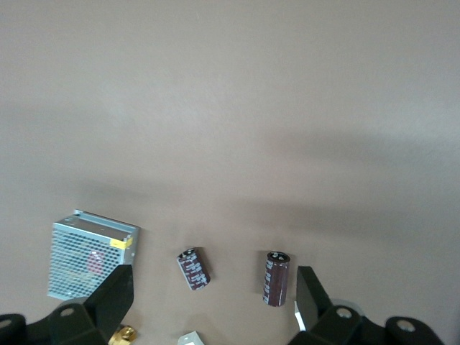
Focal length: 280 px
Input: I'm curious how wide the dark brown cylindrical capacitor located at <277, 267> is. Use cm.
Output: Roughly 3cm
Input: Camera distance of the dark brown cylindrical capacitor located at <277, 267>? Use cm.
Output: Roughly 34cm
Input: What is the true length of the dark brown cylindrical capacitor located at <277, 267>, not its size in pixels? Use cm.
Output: Roughly 7cm
